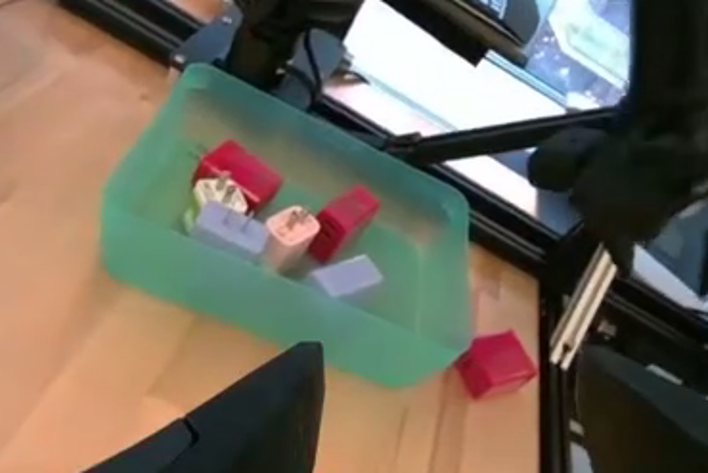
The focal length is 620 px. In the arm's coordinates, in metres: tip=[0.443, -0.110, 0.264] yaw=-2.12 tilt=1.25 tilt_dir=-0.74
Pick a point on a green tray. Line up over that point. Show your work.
Green tray: at (395, 336)
Spot straight below the gripper: below the picture
Error right in the picture ≈ 0.105 m
Error up in the picture ≈ 0.206 m
Picture right, in the arm's axes = (cos(yaw), sin(yaw)) = (cos(-2.12), sin(-2.12)) = (-0.522, -0.853)
Picture up, in the arm's axes = (-sin(yaw), cos(yaw)) = (0.853, -0.522)
Move = error right · picture right + error up · picture up = 0.105 · (-0.522, -0.853) + 0.206 · (0.853, -0.522) = (0.121, -0.197) m
New position = tip + move = (0.443, -0.110) + (0.121, -0.197) = (0.564, -0.307) m
Length of the move = √(0.121² + (-0.197)²) = 0.231 m
Lined up to begin with (within 0.02 m)? 0.231 ≥ 0.02, so no
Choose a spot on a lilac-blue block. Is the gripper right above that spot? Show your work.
Lilac-blue block: at (228, 230)
Spot straight below the gripper: below the picture
Error right in the picture ≈ -0.017 m
Error up in the picture ≈ 0.246 m
Picture right, in the arm's axes = (cos(yaw), sin(yaw)) = (cos(-2.12), sin(-2.12)) = (-0.522, -0.853)
Picture up, in the arm's axes = (-sin(yaw), cos(yaw)) = (0.853, -0.522)
Move = error right · picture right + error up · picture up = -0.017 · (-0.522, -0.853) + 0.246 · (0.853, -0.522) = (0.219, -0.114) m
New position = tip + move = (0.443, -0.110) + (0.219, -0.114) = (0.662, -0.224) m
Length of the move = √(0.219² + (-0.114)²) = 0.247 m
Lined up (within 0.02 m)? 0.247 ≥ 0.02, so no
